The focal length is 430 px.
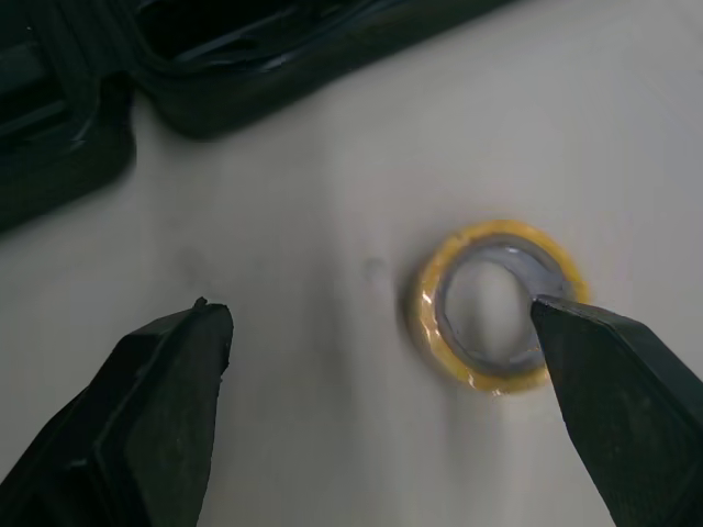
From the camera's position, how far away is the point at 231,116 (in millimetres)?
129

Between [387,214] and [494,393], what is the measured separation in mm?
60

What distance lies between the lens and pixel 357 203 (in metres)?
0.133

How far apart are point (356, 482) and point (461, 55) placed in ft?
0.455

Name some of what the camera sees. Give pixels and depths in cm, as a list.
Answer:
- yellow tape roll (472, 373): 11.2 cm

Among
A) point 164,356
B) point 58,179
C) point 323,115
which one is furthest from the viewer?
point 323,115

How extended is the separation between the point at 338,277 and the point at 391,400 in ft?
0.125

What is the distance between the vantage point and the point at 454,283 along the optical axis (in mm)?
129

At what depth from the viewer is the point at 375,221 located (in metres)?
0.132

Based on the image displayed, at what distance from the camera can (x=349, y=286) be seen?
12.8cm

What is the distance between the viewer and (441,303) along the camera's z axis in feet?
0.374

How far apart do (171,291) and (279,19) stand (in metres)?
0.084

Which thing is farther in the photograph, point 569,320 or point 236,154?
point 236,154

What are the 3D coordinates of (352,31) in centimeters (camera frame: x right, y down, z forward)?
(0.0, -6.5, 12.0)

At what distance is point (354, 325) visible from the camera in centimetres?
12.5

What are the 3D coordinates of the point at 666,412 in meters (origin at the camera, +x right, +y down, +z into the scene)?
(0.043, 0.020, 0.057)

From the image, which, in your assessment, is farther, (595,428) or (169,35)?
(169,35)

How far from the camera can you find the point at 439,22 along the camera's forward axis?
140mm
